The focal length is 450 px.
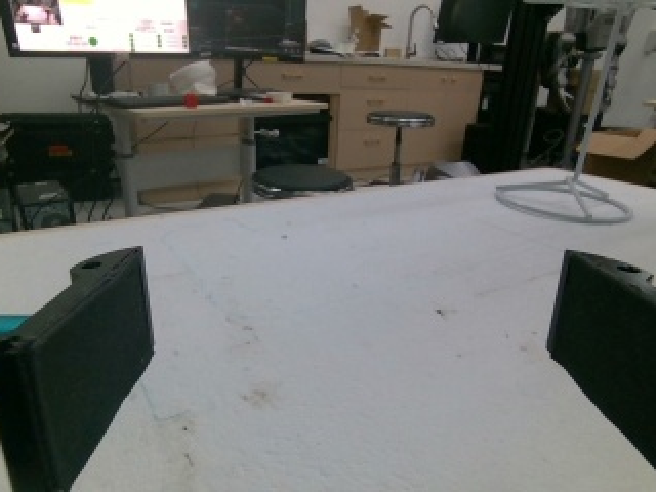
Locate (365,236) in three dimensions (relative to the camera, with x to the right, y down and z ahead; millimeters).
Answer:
(37, -9, 450)

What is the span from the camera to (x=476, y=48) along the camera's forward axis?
263.7 centimetres

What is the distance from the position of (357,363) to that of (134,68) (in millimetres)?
1548

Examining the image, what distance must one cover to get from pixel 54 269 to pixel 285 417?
0.764 ft

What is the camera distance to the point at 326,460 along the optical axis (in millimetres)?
167

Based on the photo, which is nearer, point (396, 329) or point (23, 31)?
point (396, 329)

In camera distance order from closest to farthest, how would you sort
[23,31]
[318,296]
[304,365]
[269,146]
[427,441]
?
[427,441] < [304,365] < [318,296] < [23,31] < [269,146]

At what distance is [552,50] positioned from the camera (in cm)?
231.9

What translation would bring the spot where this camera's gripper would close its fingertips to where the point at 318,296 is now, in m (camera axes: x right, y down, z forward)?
(-0.011, 0.027, 0.193)

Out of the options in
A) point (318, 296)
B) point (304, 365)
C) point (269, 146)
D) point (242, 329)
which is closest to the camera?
point (304, 365)

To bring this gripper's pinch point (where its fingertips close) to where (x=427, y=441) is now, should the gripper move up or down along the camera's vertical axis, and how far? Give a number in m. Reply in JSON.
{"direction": "down", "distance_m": 0.071}

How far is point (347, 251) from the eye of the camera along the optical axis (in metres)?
0.404

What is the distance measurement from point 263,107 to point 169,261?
1.007 meters

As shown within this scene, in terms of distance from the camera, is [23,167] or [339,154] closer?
[23,167]

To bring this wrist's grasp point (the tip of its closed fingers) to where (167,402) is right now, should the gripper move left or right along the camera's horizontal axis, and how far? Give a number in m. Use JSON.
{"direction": "left", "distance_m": 0.074}

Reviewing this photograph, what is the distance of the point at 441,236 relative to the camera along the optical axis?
0.467 meters

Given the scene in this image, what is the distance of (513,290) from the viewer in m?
0.340

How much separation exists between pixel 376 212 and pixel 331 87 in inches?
71.39

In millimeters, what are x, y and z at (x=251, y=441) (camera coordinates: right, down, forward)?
(-30, 77, 172)

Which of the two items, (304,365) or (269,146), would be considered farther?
(269,146)

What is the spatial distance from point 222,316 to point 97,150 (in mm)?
1865

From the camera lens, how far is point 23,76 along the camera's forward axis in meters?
2.018

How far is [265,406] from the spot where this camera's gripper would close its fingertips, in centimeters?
10.5

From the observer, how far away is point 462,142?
273.0cm

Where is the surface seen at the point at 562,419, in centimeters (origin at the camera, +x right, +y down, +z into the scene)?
(10.3, 7.7, 20.1)

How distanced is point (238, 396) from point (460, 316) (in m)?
0.157

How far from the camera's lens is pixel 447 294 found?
12.80 inches
